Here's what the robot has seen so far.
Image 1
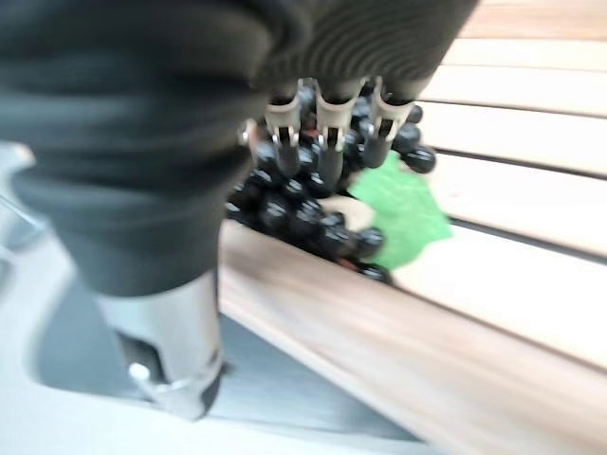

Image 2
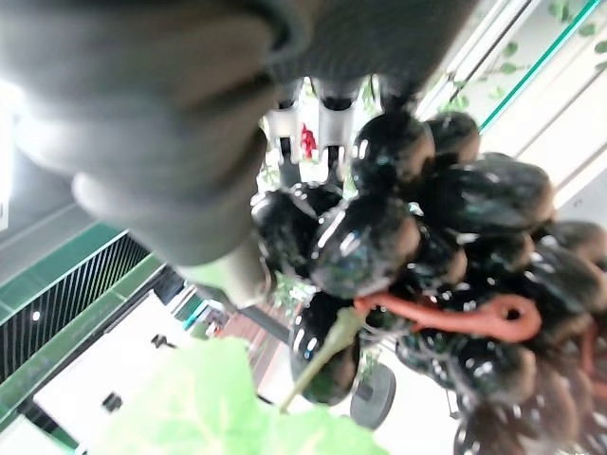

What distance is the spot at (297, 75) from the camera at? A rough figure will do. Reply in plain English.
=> The distance between the lens and the spot at (297, 75) is 0.07 metres.
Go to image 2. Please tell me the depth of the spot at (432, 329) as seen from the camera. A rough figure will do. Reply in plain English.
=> The camera is separated from the spot at (432, 329) by 0.10 metres.
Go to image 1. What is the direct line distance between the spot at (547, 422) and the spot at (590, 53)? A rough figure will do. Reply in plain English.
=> The 3D distance between the spot at (547, 422) and the spot at (590, 53) comes to 0.25 metres.
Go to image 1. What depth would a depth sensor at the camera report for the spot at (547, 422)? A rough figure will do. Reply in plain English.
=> The depth of the spot at (547, 422) is 0.10 metres.
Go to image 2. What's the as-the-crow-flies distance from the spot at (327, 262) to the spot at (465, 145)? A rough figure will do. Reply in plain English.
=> The distance separating the spot at (327, 262) and the spot at (465, 145) is roughly 0.06 metres.
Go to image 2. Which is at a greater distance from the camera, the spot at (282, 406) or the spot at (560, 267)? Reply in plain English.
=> As for the spot at (282, 406) and the spot at (560, 267), the farther away is the spot at (282, 406).
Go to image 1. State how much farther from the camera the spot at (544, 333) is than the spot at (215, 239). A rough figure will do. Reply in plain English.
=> The camera's distance to the spot at (544, 333) is greater than its distance to the spot at (215, 239) by 0.06 metres.
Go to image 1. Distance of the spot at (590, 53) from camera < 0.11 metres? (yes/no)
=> No
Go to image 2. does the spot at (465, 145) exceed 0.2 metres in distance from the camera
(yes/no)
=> No
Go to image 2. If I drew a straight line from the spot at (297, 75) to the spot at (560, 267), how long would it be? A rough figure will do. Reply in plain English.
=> Straight-line distance, the spot at (297, 75) to the spot at (560, 267): 0.09 metres.
